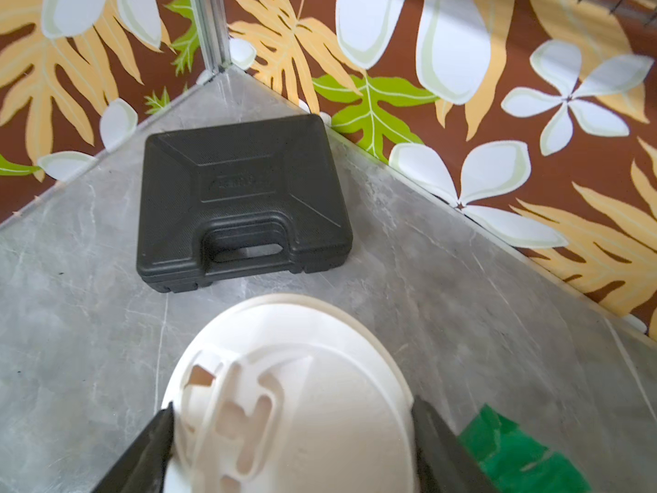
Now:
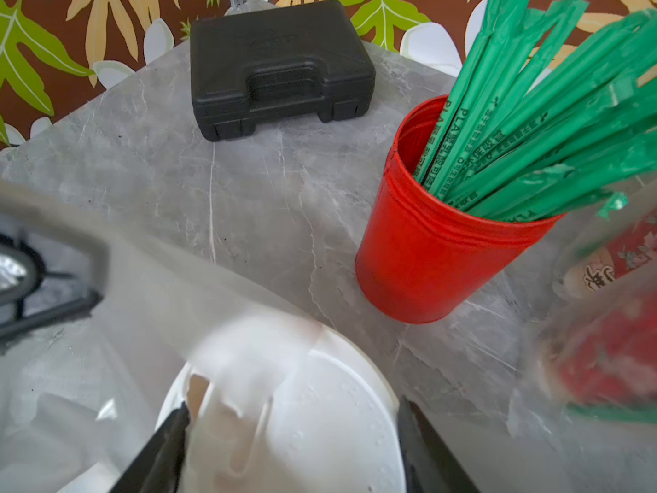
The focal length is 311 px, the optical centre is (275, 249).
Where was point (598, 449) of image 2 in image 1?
out of view
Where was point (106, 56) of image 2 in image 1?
[53, 149]
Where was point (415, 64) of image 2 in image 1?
[403, 188]
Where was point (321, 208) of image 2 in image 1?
hidden
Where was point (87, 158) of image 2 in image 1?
[21, 304]
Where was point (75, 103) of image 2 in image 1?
[20, 202]
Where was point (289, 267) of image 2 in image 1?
hidden
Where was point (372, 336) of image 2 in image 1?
out of view
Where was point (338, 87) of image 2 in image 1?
[308, 255]
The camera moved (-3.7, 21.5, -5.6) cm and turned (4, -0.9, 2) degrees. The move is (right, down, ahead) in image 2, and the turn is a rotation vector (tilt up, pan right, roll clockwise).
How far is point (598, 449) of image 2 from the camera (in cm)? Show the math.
Match in image 1: out of view, so can't triangulate
Estimated depth ≈ 24.2 cm
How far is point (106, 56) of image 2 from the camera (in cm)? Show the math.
Match in image 1: (53, 149)
Lens distortion: small, but non-square pixels can throw off triangulation
Estimated depth ≈ 53.4 cm
